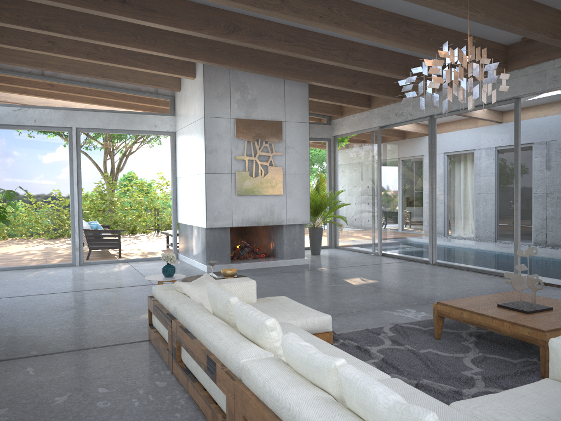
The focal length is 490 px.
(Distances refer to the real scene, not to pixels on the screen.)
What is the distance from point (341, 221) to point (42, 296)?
699 centimetres

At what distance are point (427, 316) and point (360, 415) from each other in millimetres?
3746

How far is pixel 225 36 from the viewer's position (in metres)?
6.59

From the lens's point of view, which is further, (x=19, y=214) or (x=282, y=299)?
(x=19, y=214)

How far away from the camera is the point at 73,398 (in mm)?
3225

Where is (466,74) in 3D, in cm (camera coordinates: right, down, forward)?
(305, -223, 798)

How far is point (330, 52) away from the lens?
729cm

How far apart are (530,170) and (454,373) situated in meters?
9.82

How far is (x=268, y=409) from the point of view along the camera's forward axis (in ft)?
6.79

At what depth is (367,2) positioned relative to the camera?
20.0 ft

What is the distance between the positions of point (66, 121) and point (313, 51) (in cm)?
511

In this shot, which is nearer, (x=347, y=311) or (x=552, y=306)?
(x=552, y=306)

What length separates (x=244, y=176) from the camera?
8.63m

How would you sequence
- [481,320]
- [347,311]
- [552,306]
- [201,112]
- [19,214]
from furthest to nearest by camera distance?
[19,214] > [201,112] > [347,311] > [552,306] > [481,320]

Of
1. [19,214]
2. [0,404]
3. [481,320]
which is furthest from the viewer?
[19,214]

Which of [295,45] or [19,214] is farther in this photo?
[19,214]

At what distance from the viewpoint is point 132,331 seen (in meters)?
4.78

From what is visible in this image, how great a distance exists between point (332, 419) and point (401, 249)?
8.39 metres

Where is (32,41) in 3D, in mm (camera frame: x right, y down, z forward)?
(-3877, -2643, 7598)

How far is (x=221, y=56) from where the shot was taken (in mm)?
7799

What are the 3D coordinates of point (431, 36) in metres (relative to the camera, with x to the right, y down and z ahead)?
(2.06, -2.37, 6.63)

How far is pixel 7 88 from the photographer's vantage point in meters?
8.93

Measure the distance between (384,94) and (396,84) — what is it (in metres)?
0.35
